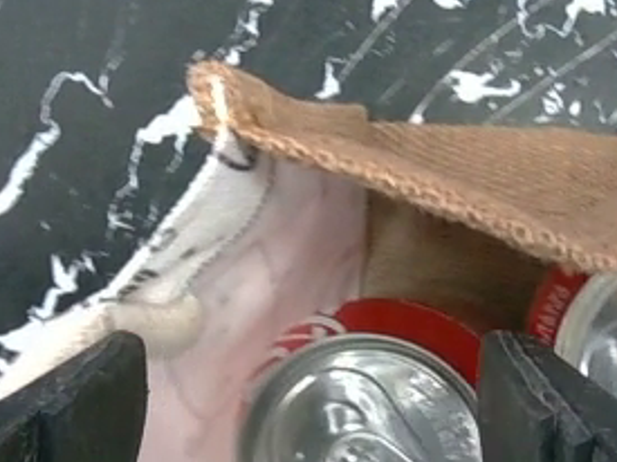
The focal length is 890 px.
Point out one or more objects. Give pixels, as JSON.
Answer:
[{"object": "canvas bag", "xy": [539, 185]}]

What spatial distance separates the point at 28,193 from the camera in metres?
0.320

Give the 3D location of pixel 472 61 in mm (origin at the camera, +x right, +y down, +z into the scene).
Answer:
(53, -55, 284)

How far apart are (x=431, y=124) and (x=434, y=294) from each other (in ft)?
0.189

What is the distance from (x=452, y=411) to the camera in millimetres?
167

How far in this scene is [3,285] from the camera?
0.321m

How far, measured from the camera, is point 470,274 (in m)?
0.267

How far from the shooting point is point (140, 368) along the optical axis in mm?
151

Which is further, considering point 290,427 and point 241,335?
point 241,335

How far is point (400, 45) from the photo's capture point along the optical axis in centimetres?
29.0

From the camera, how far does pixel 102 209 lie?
1.027 feet

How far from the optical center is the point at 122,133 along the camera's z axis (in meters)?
0.312

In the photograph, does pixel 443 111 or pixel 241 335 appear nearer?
pixel 241 335

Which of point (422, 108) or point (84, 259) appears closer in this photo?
point (422, 108)

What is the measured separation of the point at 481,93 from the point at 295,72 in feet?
0.205

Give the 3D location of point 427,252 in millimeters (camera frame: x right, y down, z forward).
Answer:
(37, 7, 274)

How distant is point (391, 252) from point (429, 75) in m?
0.060

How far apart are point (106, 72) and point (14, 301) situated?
8.8 centimetres
